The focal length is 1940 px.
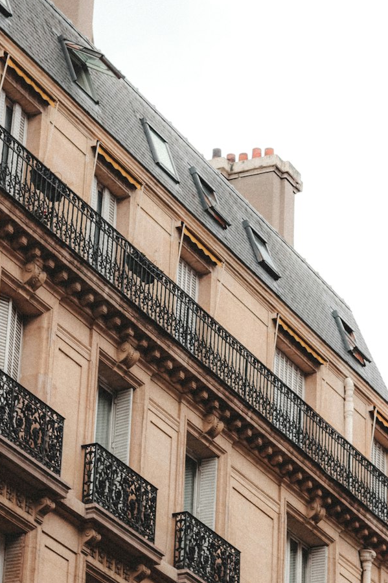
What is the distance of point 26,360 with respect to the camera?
85.3ft

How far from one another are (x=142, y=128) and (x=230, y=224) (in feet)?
8.80

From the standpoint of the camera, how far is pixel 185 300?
29406 mm

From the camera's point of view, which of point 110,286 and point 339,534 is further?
point 339,534

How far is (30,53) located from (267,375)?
674 centimetres

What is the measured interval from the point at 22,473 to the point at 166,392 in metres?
4.57

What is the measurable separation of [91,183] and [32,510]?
5676mm

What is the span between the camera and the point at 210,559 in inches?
1101

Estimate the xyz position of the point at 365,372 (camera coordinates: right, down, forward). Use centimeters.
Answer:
(324, 153, 3649)

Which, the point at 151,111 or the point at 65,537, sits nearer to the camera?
the point at 65,537

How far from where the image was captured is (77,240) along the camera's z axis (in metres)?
27.0

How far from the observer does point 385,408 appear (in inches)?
1394

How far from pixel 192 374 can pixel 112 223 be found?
101 inches

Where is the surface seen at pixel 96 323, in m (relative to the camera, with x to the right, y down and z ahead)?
(-1.36, 0.45, 27.21)

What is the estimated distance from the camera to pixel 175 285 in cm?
2911

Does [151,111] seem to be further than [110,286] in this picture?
Yes

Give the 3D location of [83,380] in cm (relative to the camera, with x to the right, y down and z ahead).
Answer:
(-152, 122, 2673)

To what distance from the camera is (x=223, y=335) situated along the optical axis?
30171 mm

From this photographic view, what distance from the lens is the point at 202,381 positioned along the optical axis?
2884cm

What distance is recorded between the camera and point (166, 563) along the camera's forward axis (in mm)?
27008

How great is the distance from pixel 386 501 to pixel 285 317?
392cm
